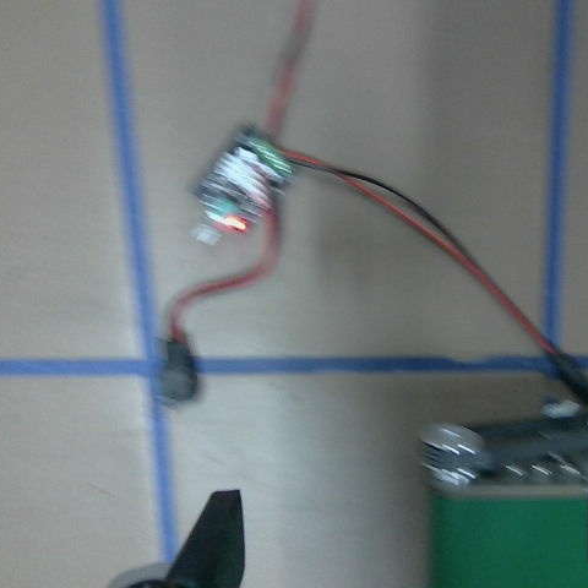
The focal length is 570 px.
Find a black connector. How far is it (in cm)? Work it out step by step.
Location: (180, 386)
Endpoints: (178, 403), (182, 342)
Size in pixels = √((182 - 178)² + (403 - 342)²) = 61 px
True size ≈ 3.5 cm
Distance from the camera = focal length × true size / size in pixels = 570 × 3.5 / 61 = 32.7 cm
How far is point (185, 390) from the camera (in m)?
0.324
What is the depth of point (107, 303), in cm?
32.4
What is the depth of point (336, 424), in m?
0.349
